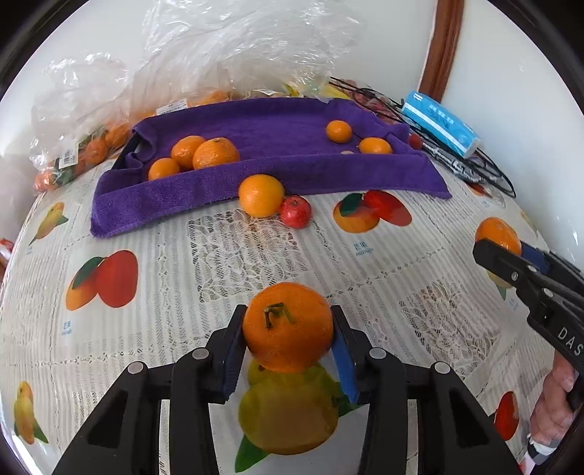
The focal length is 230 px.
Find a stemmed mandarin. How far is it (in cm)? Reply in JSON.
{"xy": [288, 326], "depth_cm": 8.8}
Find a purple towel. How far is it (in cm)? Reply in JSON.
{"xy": [270, 128], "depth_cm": 28.0}
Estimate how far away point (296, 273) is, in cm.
15.0
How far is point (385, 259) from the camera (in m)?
0.161
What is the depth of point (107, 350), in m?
0.101
